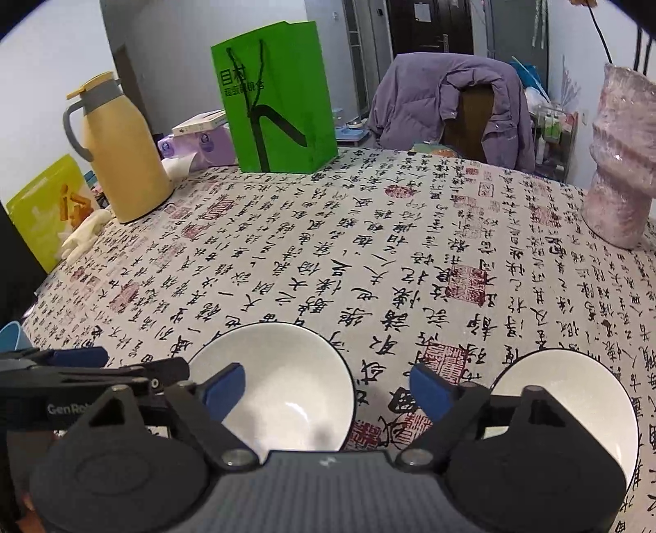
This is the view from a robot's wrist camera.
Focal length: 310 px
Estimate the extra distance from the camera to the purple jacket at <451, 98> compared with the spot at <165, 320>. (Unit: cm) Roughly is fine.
50 centimeters
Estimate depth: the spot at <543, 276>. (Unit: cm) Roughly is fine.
27 centimeters
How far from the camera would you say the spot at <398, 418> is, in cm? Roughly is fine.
20 centimeters
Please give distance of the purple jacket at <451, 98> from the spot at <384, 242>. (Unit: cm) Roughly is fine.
84 centimeters
